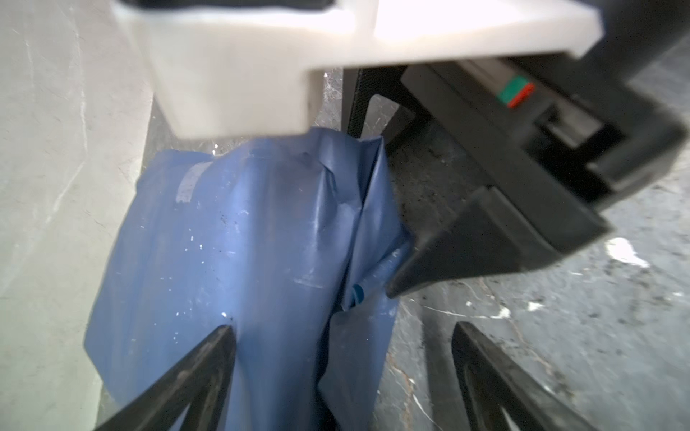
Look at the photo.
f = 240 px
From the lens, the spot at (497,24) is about 1.8 in away.
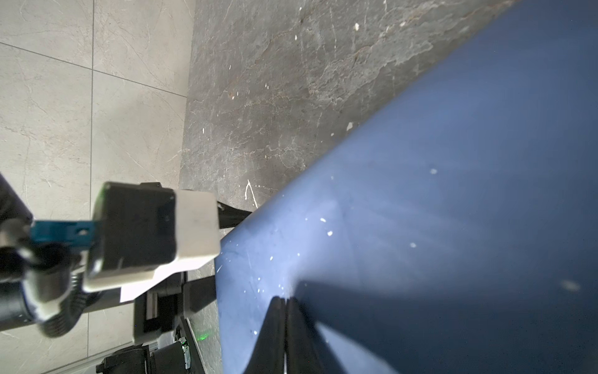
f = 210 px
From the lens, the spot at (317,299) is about 3.4 in away.
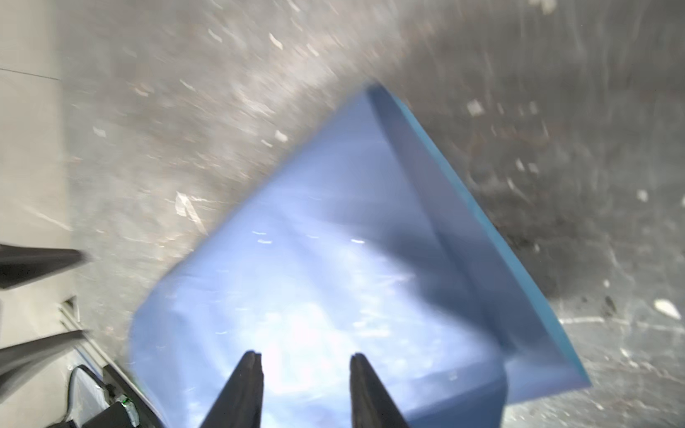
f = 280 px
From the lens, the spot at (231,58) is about 9.4 in away.
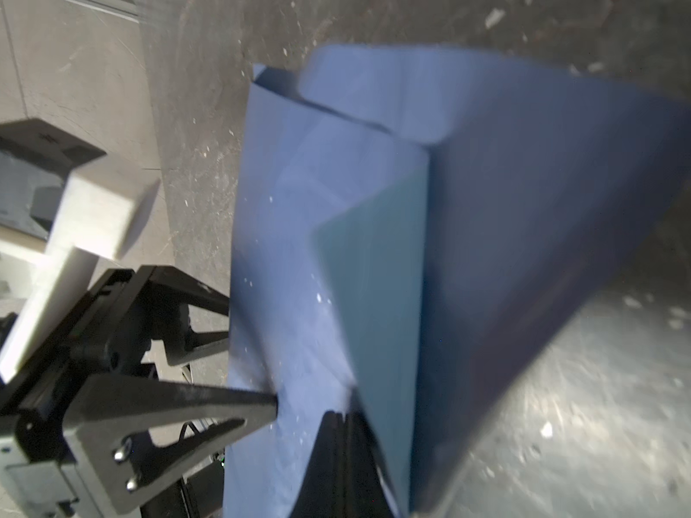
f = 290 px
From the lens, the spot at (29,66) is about 19.5 in away.
